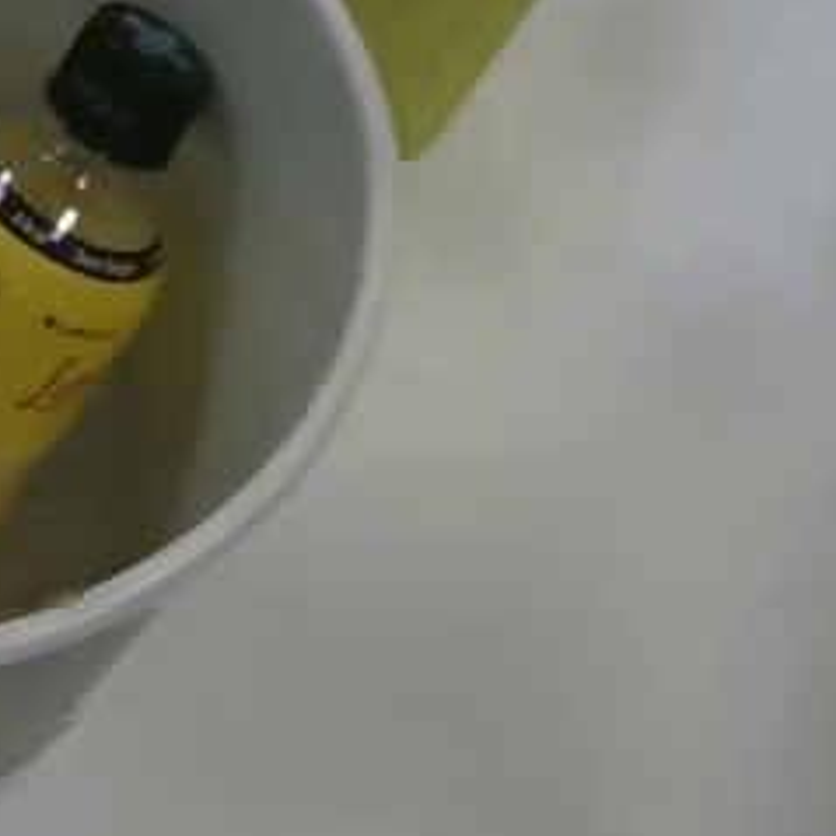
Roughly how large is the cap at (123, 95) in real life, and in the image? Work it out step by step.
Physical size: about 3.1 cm
Opposite edges: (91, 149), (168, 24)
Size in pixels = sqrt((168 - 91)^2 + (149 - 24)^2) = 147 px
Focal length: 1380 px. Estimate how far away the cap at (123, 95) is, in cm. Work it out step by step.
Depth = focal length * physical size / size in pixels = 1380 * 3.1 / 147 = 29.1 cm
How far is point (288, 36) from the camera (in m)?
0.276
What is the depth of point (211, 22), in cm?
29.2
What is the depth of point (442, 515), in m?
0.501
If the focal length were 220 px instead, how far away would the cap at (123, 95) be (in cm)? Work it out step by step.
Depth = focal length * physical size / size in pixels = 220 * 3.1 / 147 = 4.6 cm
